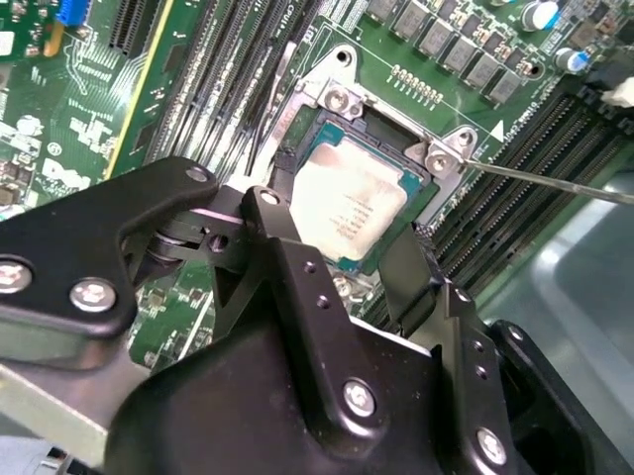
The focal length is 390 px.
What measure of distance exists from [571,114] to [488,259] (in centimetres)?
6.7

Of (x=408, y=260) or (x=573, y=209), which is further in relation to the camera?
(x=573, y=209)

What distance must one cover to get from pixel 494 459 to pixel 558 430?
38mm

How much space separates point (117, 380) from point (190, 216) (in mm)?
48

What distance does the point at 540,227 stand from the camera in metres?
0.168

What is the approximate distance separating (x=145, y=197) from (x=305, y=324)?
0.046m

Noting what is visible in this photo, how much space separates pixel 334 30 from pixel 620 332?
142 millimetres

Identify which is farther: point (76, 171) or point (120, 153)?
point (76, 171)

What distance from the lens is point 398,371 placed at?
82mm

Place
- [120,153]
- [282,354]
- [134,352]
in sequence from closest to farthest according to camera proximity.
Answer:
[282,354]
[120,153]
[134,352]

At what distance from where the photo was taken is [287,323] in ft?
0.242

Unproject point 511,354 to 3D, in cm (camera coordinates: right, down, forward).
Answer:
(5.3, 3.3, 10.6)

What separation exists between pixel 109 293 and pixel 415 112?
0.124 metres

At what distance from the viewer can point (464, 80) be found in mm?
142

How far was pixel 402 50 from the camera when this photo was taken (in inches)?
5.41

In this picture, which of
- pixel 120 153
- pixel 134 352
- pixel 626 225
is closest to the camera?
pixel 120 153

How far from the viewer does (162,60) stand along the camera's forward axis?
11.8 centimetres

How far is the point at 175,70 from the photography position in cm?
13.4

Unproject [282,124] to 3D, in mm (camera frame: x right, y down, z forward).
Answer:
(-12, -42, 150)

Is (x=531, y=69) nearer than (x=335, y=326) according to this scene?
No

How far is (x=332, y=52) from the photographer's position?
0.449ft

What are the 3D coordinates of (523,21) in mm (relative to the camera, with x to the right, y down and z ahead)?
(70, -72, 131)

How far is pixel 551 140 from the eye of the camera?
14.8 cm
